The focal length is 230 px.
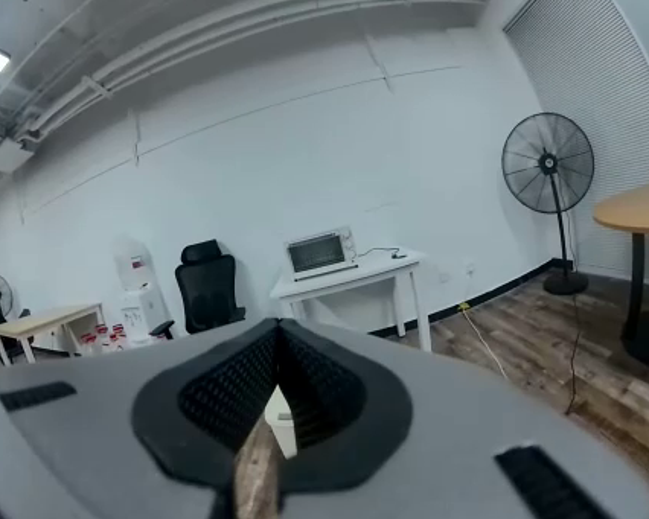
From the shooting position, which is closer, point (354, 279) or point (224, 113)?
point (354, 279)

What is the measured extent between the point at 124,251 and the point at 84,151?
156.2cm

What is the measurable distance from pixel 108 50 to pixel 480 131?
3.894 metres

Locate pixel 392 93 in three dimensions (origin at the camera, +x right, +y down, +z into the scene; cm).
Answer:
(67.1, -145.2, 175.7)

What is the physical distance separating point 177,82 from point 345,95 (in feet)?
5.688

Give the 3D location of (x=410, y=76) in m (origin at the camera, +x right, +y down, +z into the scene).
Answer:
(0.884, -1.650, 1.741)

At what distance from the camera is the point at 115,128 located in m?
1.627

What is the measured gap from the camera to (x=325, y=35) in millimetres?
1638

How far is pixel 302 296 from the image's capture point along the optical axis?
133.9cm

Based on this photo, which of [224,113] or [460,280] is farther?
[460,280]

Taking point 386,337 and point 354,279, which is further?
point 386,337

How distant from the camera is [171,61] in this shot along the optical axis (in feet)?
4.114

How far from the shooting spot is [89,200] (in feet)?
5.668

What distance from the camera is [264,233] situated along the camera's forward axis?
1.875 metres

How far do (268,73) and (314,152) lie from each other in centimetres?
92.6

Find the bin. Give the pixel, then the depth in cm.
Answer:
(279, 413), 90.1 cm

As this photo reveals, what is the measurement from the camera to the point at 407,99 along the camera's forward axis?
5.816 ft

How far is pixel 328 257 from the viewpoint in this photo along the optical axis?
1.440 meters
